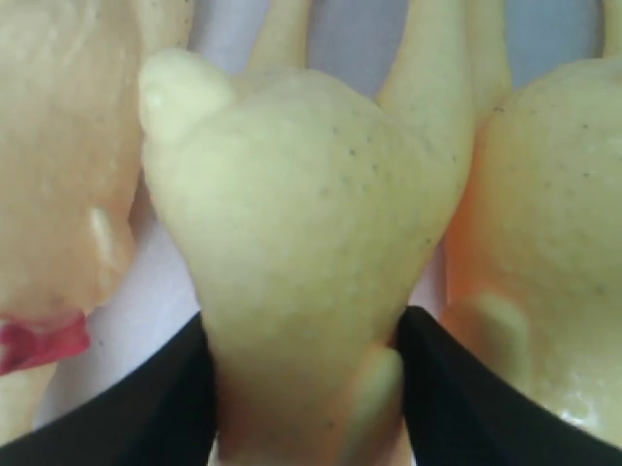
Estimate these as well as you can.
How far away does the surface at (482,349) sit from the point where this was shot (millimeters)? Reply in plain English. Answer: Along the camera's viewing axis, the surface at (482,349) is 116mm out.
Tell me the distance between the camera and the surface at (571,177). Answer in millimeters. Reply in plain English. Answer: Looking through the camera, the surface at (571,177) is about 106mm away.
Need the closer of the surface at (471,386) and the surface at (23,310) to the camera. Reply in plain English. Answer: Between the surface at (471,386) and the surface at (23,310), the one that comes first in depth is the surface at (471,386).
